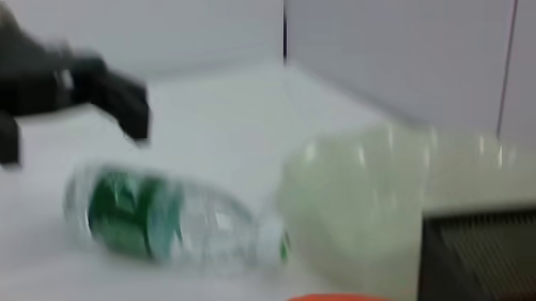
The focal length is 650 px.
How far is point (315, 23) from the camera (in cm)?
88.1
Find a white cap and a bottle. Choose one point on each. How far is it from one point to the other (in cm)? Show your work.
White cap: at (271, 239), depth ≈ 44.5 cm
Bottle: at (164, 220), depth ≈ 46.5 cm
Difference in the image plane ≈ 7.5 cm
Depth difference = 46.5 - 44.5 = 2.0 cm
Total distance = √(difference in the image plane² + depth difference²) = √(7.5² + 2.0²) = 7.8 cm
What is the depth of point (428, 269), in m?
0.32
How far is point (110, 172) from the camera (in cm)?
50.3
